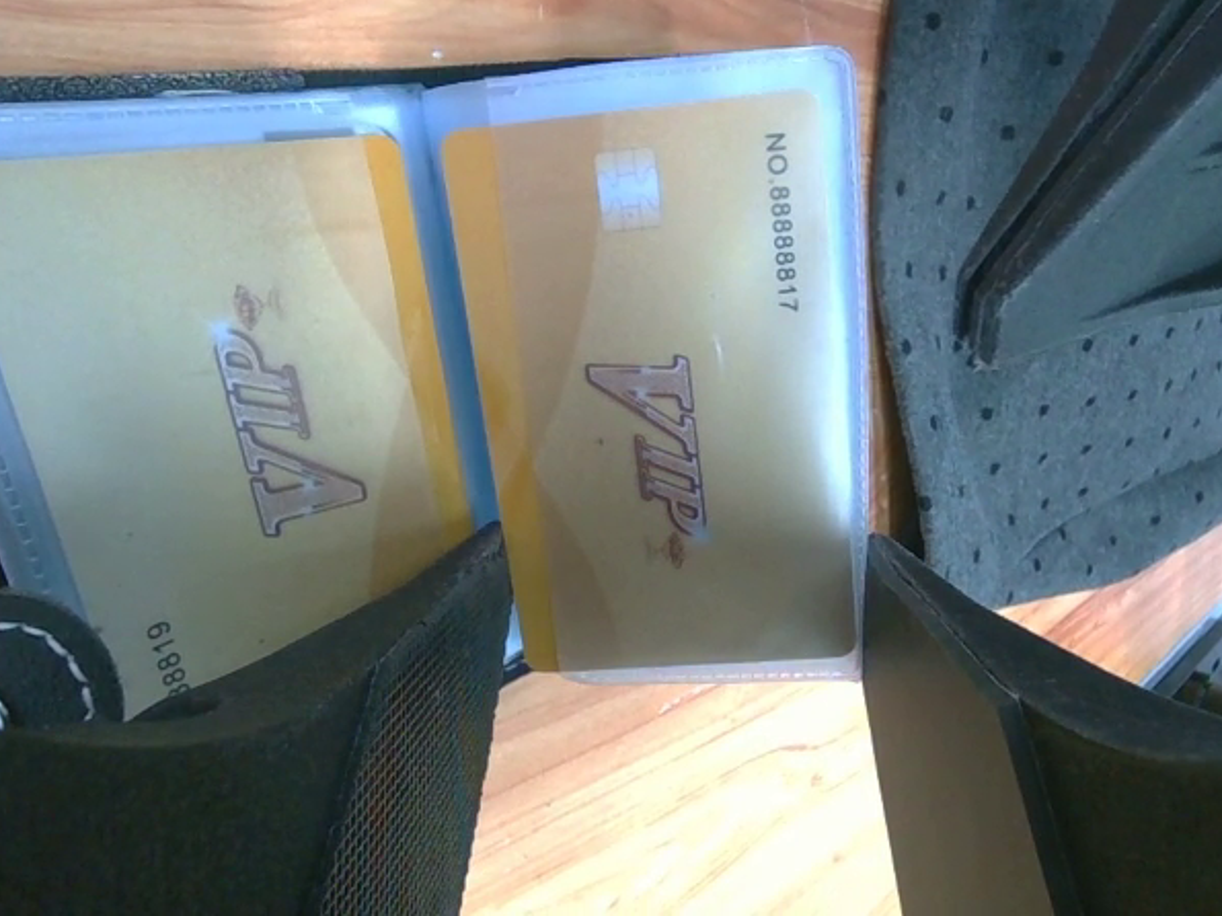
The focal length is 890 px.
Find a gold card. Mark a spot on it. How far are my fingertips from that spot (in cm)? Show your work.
Where the fingertips would meet: pixel (691, 543), depth: about 14.9 cm
Gold card: pixel (198, 278), depth: about 10.9 cm
Forward = object depth - fingertip depth = 10.9 - 14.9 = -4.0 cm
Right of the fingertips: about -6.1 cm
Down from the fingertips: about -3.7 cm
Straight-line distance = sqrt(forward^2 + right^2 + down^2) = sqrt((-4.0)^2 + (-6.1)^2 + (-3.7)^2) = 8.2 cm
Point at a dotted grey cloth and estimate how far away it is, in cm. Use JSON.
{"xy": [1093, 448], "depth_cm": 29.8}
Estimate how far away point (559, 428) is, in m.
0.14
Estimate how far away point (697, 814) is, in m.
0.21
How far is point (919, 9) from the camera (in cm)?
21.8
